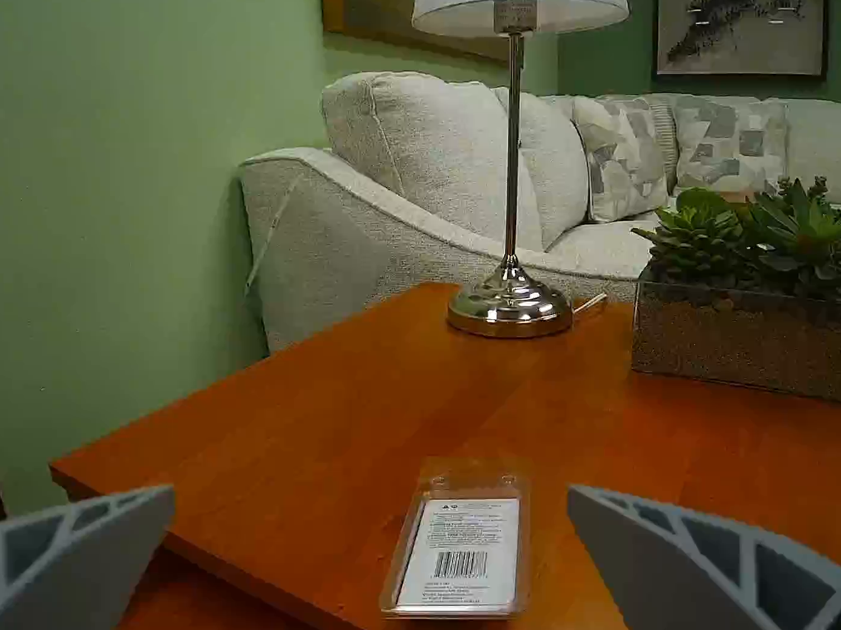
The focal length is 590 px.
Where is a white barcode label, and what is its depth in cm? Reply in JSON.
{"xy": [464, 543], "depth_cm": 31.8}
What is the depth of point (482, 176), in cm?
113.0
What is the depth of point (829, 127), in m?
2.197
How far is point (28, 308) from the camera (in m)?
0.788
